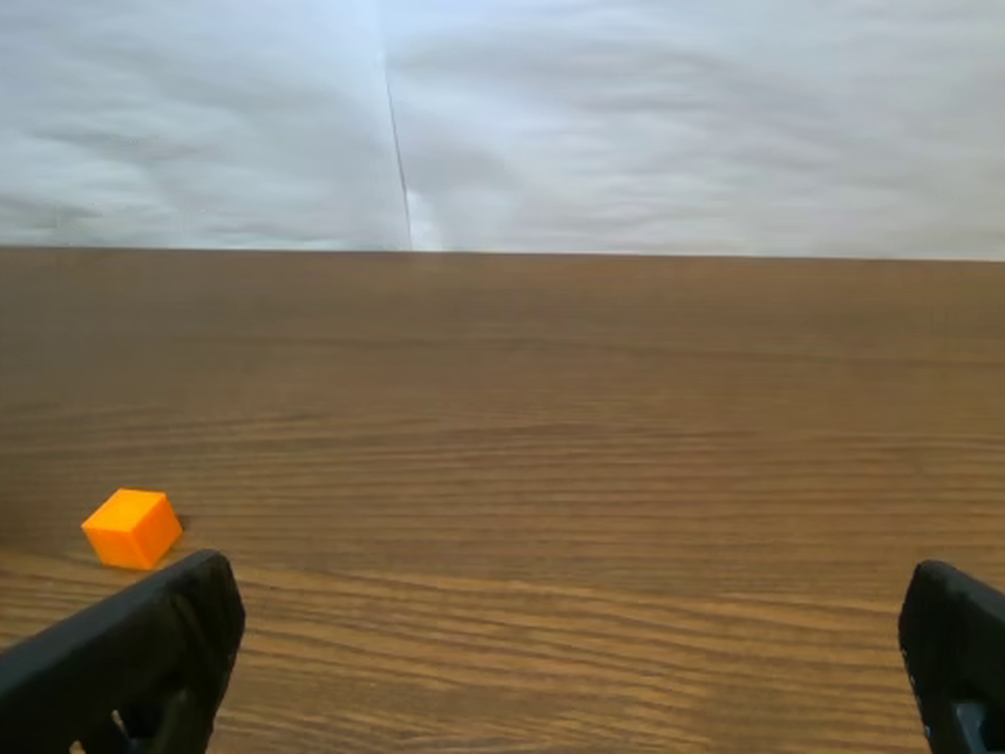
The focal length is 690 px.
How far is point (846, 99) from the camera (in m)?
0.533
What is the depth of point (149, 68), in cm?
58.2
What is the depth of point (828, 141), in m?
0.552
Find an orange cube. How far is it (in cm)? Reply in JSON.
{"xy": [132, 530], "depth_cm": 31.5}
